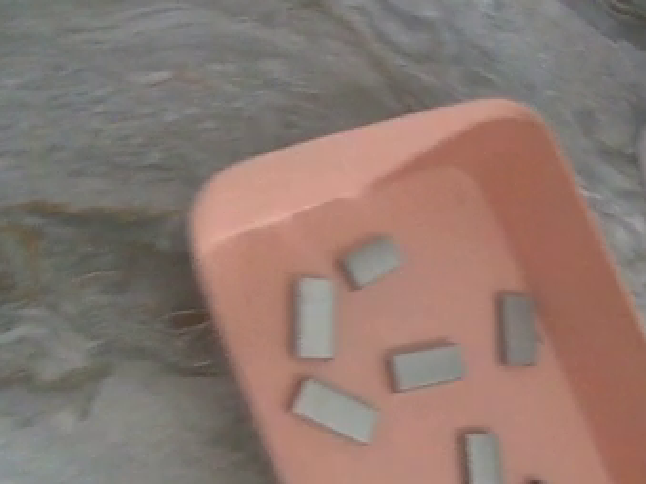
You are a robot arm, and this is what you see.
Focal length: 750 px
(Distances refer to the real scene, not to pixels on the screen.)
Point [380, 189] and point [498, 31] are 10.0 centimetres apart.
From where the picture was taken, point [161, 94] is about 26.4 centimetres away.
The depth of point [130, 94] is 26.1 centimetres.
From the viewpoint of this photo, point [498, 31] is 31.9 centimetres away.
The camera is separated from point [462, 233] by 27.9 centimetres.
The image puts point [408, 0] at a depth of 30.9 centimetres.
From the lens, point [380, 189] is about 27.5 centimetres away.
